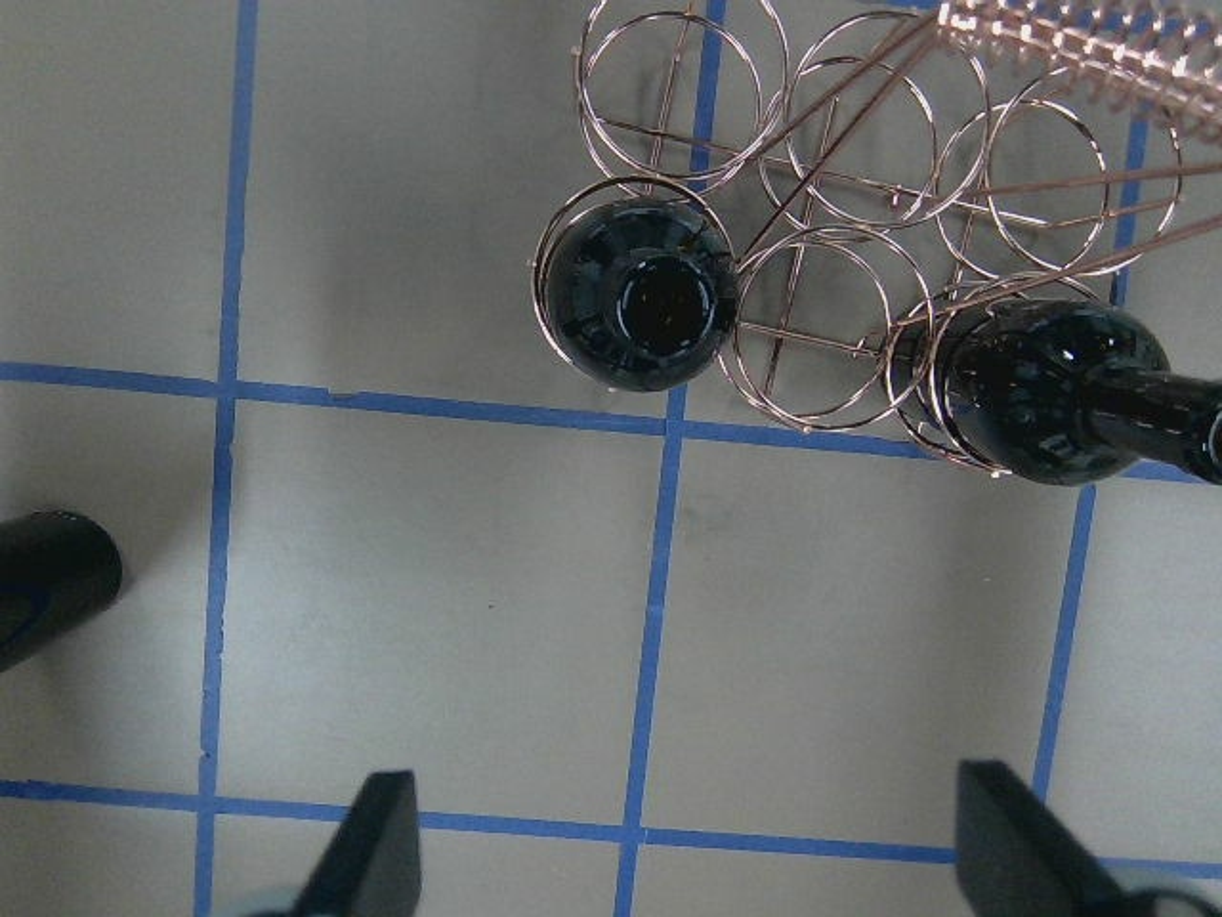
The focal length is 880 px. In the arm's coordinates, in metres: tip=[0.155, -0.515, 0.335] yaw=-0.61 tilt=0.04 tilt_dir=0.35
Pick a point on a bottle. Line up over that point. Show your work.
Bottle: pixel (642, 281)
Spot straight below the gripper: (625, 529)
Gap right in the image ~ -0.002 m
Gap up in the image ~ 0.100 m
Image right, in the arm's axes = (cos(yaw), sin(yaw)) = (cos(-0.61), sin(-0.61)) = (0.820, -0.573)
Image up, in the arm's axes = (-sin(yaw), cos(yaw)) = (0.573, 0.820)
Move = gap right * image right + gap up * image up = -0.002 * (0.820, -0.573) + 0.100 * (0.573, 0.820) = (0.056, 0.083) m
Goal = tip + move = (0.155, -0.515) + (0.056, 0.083) = (0.211, -0.432) m
Distance to move = sqrt(0.056**2 + 0.083**2) = 0.100 m
Already lined up (within 0.02 m)? 0.100 >= 0.02, so no
